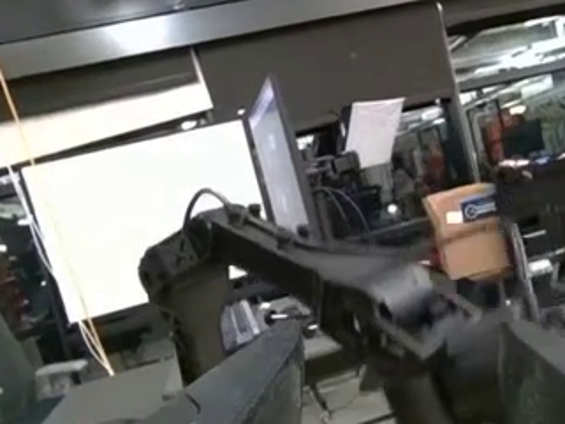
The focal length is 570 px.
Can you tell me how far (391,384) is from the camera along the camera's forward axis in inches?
14.36

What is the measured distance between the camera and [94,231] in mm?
3112

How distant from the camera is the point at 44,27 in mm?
3344

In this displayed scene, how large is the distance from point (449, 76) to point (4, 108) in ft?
8.584

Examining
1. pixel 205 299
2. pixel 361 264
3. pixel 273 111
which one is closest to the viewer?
pixel 361 264

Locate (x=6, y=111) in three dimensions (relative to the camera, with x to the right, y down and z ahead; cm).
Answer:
(-149.9, -54.4, 335.3)

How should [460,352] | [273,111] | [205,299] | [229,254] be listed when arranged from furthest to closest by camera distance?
[273,111] > [205,299] > [229,254] > [460,352]

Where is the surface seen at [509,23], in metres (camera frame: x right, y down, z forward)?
(1.508, -1.250, 3.662)

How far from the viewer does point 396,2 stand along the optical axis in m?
3.505

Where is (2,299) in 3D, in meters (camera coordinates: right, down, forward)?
(-1.599, 0.515, 3.467)

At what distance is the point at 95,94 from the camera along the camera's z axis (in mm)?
3392

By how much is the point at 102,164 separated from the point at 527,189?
216.0cm

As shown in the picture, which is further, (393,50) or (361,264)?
(393,50)

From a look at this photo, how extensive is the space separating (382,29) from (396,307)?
3432 mm

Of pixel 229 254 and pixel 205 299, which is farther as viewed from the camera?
pixel 205 299

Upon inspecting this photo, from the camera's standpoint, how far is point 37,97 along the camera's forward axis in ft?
11.042

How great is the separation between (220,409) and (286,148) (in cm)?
106.9

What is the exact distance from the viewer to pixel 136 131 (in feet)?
11.184

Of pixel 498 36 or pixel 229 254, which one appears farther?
pixel 498 36

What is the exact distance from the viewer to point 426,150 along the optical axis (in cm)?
359.4

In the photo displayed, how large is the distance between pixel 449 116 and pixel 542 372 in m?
3.716

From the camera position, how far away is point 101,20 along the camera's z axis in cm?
336.9

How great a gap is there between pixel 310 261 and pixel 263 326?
0.834 m
